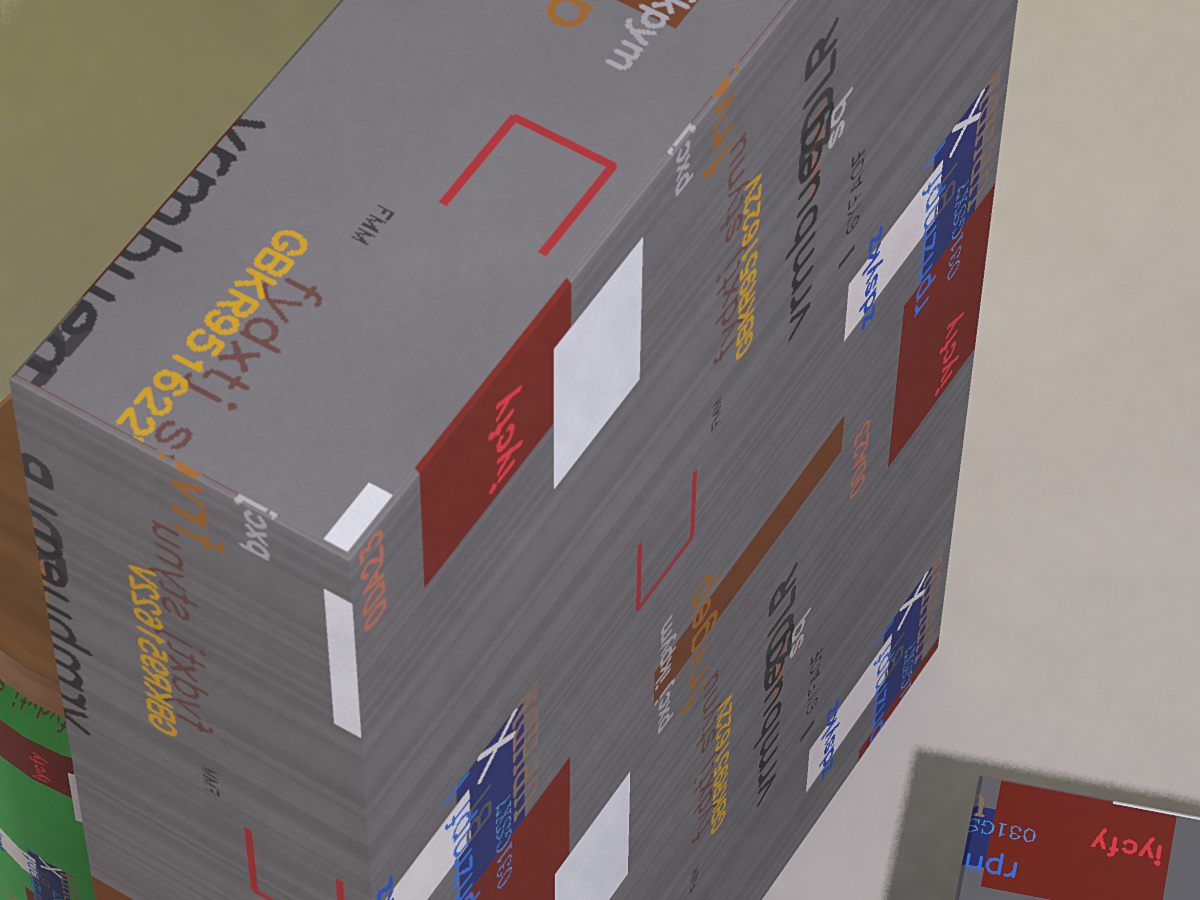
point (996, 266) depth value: 100.5 cm
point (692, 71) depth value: 66.8 cm
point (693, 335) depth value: 70.7 cm
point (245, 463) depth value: 62.7 cm
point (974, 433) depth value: 97.9 cm
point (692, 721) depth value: 80.7 cm
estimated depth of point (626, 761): 78.1 cm
